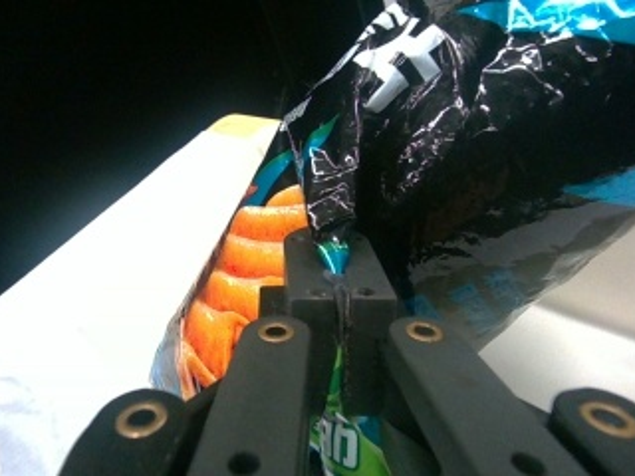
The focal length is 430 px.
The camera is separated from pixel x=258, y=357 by 7 centimetres.
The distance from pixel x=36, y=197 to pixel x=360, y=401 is 116 centimetres.
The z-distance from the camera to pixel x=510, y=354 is 23 centimetres.
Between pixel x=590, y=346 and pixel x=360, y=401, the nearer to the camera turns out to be pixel x=360, y=401.
